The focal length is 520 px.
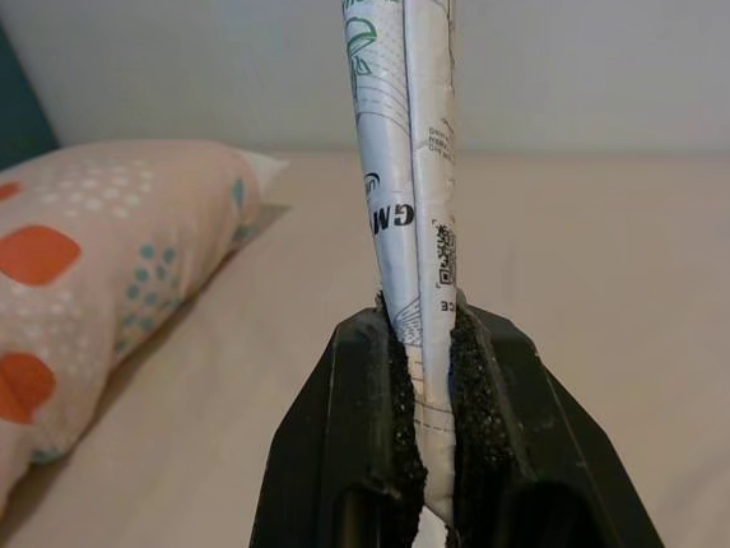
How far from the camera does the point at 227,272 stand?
63.2 centimetres

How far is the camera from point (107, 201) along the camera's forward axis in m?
0.489

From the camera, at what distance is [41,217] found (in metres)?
0.449

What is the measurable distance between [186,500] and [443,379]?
382mm

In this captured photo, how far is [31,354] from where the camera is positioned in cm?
37.8

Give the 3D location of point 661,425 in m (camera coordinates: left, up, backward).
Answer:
(-0.235, -0.120, -0.409)

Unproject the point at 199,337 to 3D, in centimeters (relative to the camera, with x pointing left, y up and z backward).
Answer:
(17.4, -6.7, -54.2)

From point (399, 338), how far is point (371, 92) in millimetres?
44

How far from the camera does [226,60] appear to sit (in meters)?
0.869

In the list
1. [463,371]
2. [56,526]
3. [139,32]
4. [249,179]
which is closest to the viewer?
[463,371]

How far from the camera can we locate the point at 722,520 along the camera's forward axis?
1.129 ft

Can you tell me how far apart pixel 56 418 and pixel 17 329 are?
77 mm

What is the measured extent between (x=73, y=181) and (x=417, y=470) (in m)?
0.538

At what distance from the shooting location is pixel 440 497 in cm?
7.4

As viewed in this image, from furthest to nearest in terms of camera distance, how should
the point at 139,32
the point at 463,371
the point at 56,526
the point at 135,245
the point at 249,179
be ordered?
1. the point at 139,32
2. the point at 249,179
3. the point at 135,245
4. the point at 56,526
5. the point at 463,371

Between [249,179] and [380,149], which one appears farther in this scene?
[249,179]

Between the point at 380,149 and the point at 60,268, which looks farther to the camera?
the point at 60,268

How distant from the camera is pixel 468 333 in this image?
8.1cm

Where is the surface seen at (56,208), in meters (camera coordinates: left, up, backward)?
(0.277, 0.059, -0.462)

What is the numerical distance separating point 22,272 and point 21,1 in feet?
2.531

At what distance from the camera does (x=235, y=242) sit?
2.091 feet

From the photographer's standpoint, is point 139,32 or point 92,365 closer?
point 92,365
